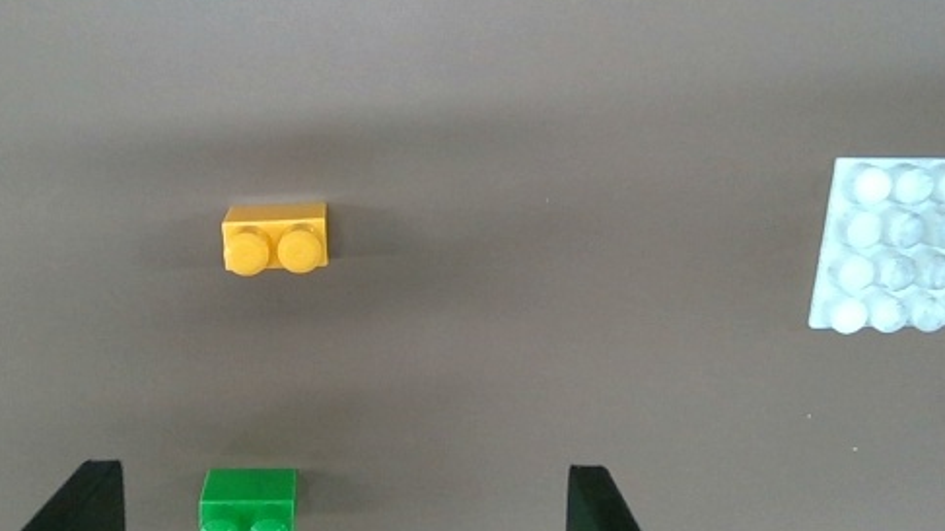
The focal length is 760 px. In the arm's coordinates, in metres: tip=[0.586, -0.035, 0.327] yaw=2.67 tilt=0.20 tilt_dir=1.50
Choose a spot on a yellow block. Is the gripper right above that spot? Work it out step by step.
Yellow block: at (263, 236)
Spot straight below the gripper: (337, 152)
Offset right in the image ~ -0.046 m
Offset up in the image ~ -0.039 m
Image right, in the arm's axes = (cos(yaw), sin(yaw)) = (cos(2.67), sin(2.67)) = (-0.891, 0.454)
Image up, in the arm's axes = (-sin(yaw), cos(yaw)) = (-0.454, -0.891)
Move = offset right * image right + offset up * image up = -0.046 * (-0.891, 0.454) + (-0.039) * (-0.454, -0.891) = (0.059, 0.014) m
New position = tip + move = (0.586, -0.035) + (0.059, 0.014) = (0.645, -0.021) m
Distance to move = sqrt(0.059**2 + 0.014**2) = 0.061 m
Lined up (within 0.02 m)? 0.061 >= 0.02, so no
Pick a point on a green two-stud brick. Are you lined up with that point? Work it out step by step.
Green two-stud brick: at (245, 504)
Spot straight below the gripper: (337, 152)
Offset right in the image ~ -0.071 m
Offset up in the image ~ -0.228 m
Image right, in the arm's axes = (cos(yaw), sin(yaw)) = (cos(2.67), sin(2.67)) = (-0.891, 0.454)
Image up, in the arm's axes = (-sin(yaw), cos(yaw)) = (-0.454, -0.891)
Move = offset right * image right + offset up * image up = -0.071 * (-0.891, 0.454) + (-0.228) * (-0.454, -0.891) = (0.167, 0.171) m
New position = tip + move = (0.586, -0.035) + (0.167, 0.171) = (0.753, 0.136) m
Distance to move = sqrt(0.167**2 + 0.171**2) = 0.239 m
Lined up (within 0.02 m)? 0.239 >= 0.02, so no
